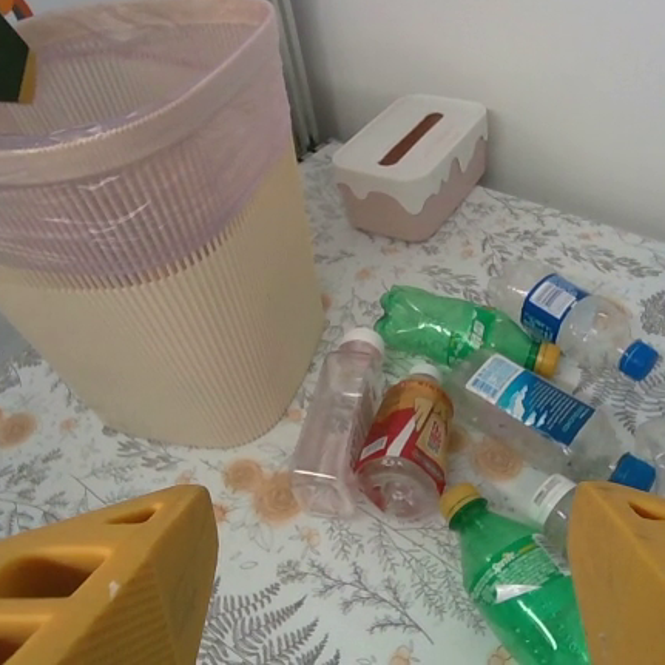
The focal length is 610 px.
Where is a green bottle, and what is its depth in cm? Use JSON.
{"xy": [519, 588], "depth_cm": 35.0}
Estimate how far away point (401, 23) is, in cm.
77.0
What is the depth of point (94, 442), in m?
0.55
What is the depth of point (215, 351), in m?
0.44
